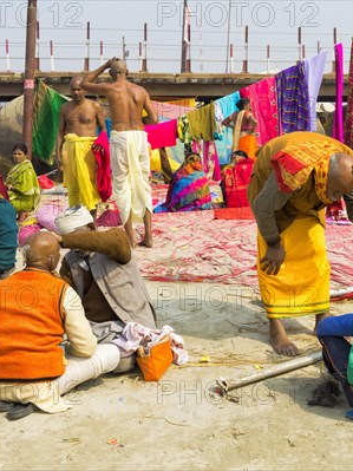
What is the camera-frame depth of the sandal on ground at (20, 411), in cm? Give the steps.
Edge pixels: (5, 416), (36, 407)
Physical size parallel to the image plane ≈ 15.0 cm
Size in the image = √((36 - 5)² + (416 - 407)²) = 32 px
Focal length ≈ 750 px
Depth = focal length · physical size / size in the image = 750 · 15.0 / 32 = 351.6 cm
